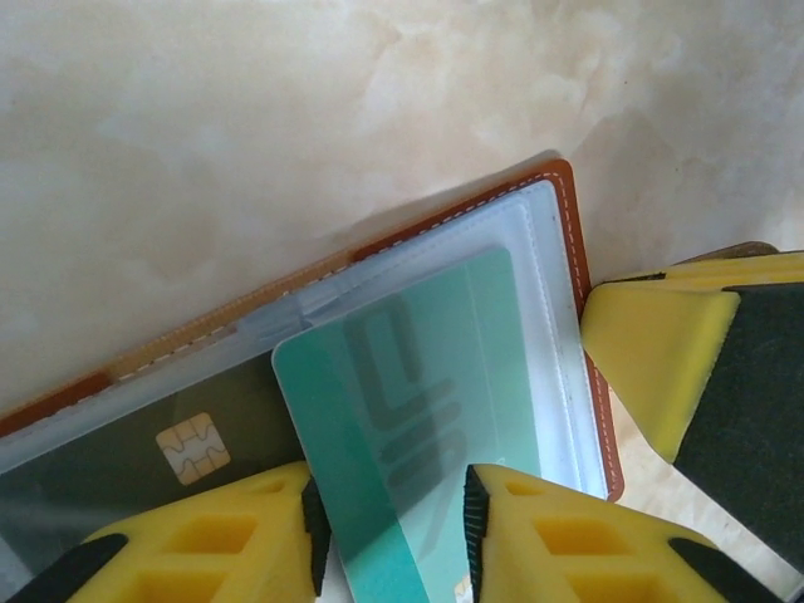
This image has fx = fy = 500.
**Relative to the dark grey card @ (113, 465), is steering to the right a move away from or toward it?**
Away from

**A tool is carried from the dark grey card @ (113, 465) straight over to the teal card @ (402, 413). Does it head left or right in the picture?**
Right

